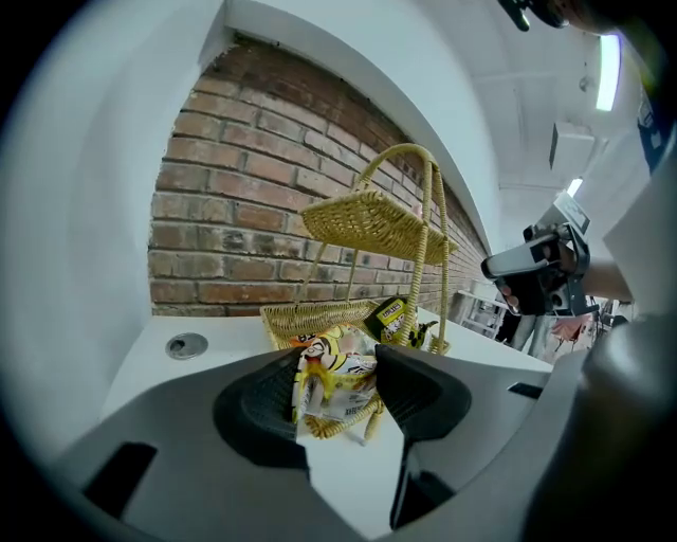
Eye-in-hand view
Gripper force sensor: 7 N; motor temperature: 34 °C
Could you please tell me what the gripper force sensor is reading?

The gripper force sensor is reading 7 N.

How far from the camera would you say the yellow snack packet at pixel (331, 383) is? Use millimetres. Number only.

74

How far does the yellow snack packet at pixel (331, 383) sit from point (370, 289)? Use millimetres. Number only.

541

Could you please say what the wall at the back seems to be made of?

It seems to be made of reddish-brown bricks.

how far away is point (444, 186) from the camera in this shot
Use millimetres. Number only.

820

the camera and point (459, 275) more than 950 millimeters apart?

Yes

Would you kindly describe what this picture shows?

A gripper holds a colourful packet in front of a two-tier woven basket, with a brick wall behind it and another handheld device off to the right.

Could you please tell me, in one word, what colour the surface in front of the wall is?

White

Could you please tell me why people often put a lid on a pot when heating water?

A lid keeps heat in, so the water boils sooner.

